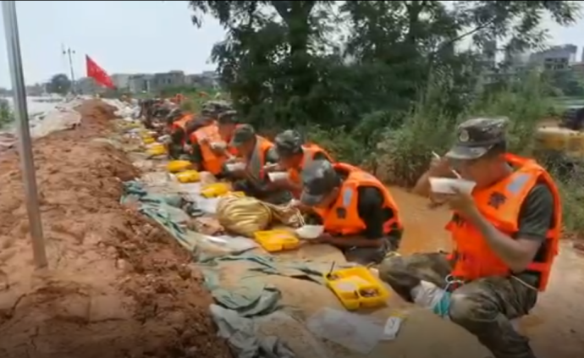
**Question:** What distance is the yellow plastic container at (357, 288) from the camera at?
**Answer:** 11 ft

**Question:** What distance is the white bowl at (450, 184) from the camera at?
**Answer:** 10 ft

**Question:** What distance is the sandbag at (253, 215) from the camera at?
**Answer:** 14 ft

**Question:** What distance is the camouflage cap at (477, 137) from the camera at?
**Answer:** 10 ft

**Question:** Test: the yellow plastic container at (357, 288) width greater than 0.3 ft?
**Answer:** yes

